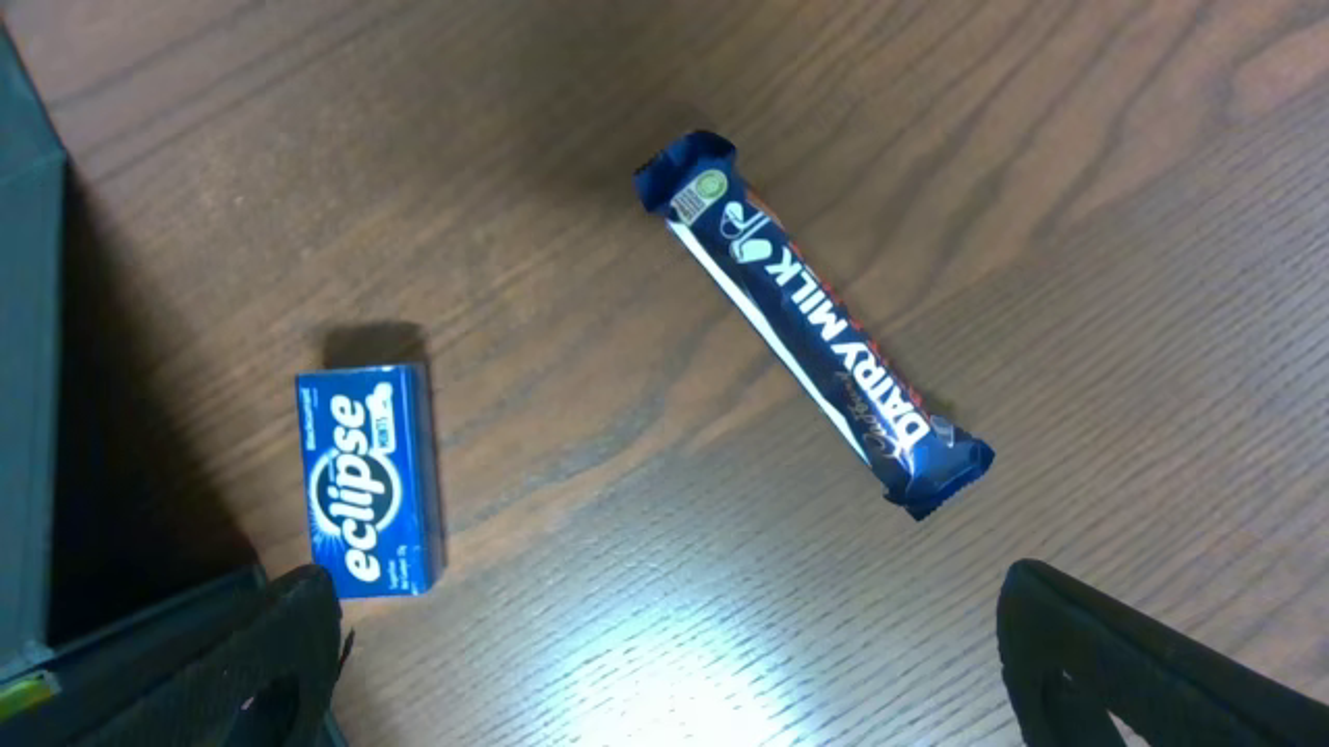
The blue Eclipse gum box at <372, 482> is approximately 0.04 m in width.
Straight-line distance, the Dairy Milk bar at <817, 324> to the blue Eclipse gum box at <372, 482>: 0.15 m.
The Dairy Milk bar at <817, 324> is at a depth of 0.21 m.
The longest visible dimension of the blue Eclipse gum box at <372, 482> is 0.08 m.
